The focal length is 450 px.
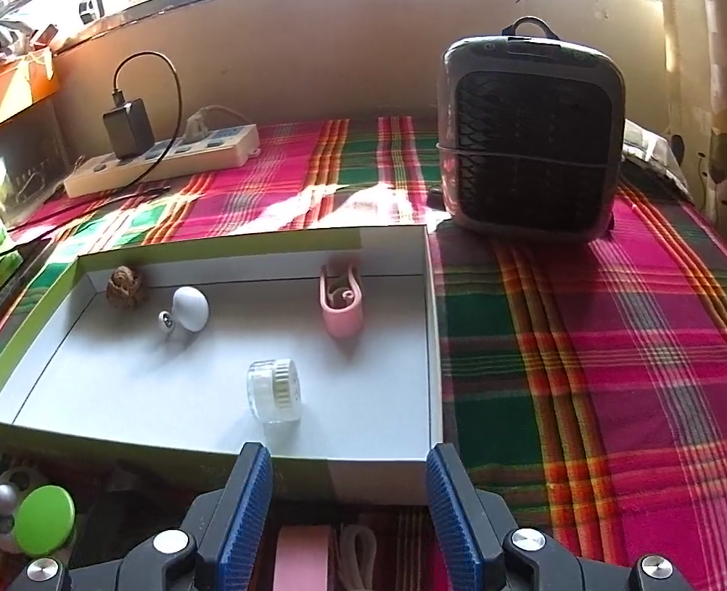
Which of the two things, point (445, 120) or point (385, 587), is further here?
point (445, 120)

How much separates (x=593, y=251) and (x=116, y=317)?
32.4 centimetres

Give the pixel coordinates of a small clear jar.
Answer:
[276,388]

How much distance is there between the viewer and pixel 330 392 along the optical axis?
0.203 meters

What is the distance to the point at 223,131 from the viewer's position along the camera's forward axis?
0.478 metres

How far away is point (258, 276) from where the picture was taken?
0.271m

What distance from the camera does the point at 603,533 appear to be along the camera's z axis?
13.7 centimetres

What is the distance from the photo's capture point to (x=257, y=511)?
0.093m

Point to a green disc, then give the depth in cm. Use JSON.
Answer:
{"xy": [43, 518], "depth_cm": 12.6}

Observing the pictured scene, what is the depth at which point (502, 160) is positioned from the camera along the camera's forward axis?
25.2 centimetres

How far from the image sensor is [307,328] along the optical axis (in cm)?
23.8

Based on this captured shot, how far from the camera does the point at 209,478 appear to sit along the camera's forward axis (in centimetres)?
15.3

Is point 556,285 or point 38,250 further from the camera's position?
point 38,250

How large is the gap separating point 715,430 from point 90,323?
14.76 inches

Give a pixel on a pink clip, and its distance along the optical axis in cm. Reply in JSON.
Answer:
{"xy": [342, 299], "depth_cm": 23.6}

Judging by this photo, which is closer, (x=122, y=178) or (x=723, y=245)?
(x=723, y=245)

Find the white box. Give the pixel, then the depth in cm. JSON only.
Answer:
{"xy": [435, 364], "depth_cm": 18.3}

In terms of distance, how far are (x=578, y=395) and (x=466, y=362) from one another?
57mm

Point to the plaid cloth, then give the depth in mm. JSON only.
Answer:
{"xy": [638, 401], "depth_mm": 182}

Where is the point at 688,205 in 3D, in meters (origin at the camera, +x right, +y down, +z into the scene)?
(0.305, -0.094, 0.334)

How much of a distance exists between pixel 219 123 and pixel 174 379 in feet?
1.316

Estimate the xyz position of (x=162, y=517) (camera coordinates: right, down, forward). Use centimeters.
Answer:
(-8.2, 8.9, 15.2)
